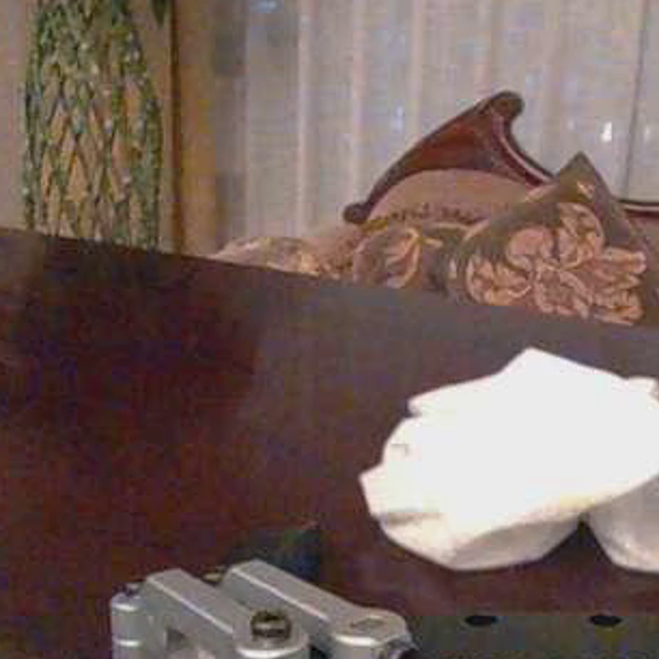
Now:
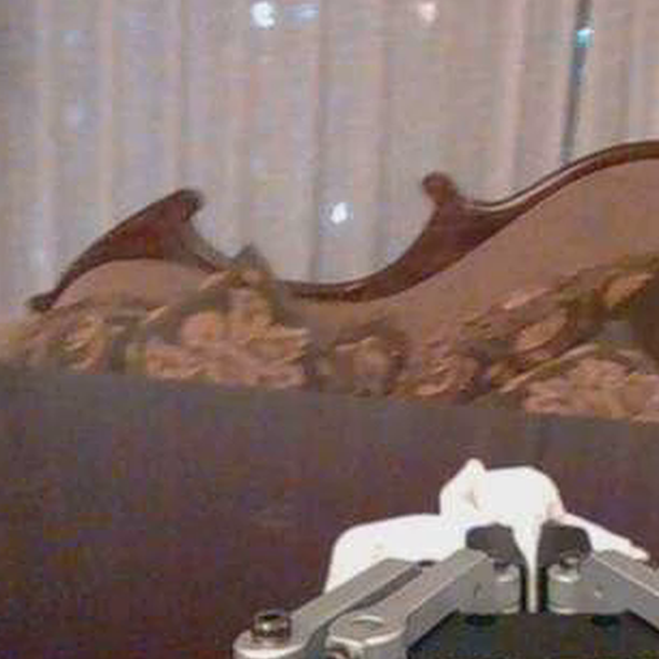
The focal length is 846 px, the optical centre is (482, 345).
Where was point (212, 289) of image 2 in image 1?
[536, 203]
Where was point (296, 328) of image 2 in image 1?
[631, 251]
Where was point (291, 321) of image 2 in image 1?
[626, 243]
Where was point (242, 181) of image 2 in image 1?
[555, 87]
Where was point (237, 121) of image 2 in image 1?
[555, 20]
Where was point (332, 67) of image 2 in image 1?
out of view
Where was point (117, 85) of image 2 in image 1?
out of view
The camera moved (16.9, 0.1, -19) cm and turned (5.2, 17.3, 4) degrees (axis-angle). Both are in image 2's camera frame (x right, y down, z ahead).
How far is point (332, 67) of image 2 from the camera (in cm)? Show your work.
Match in image 1: out of view, so can't triangulate
Estimated depth ≈ 241.2 cm
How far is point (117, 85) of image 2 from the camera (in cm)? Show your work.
Match in image 1: out of view, so can't triangulate
Estimated depth ≈ 244.4 cm
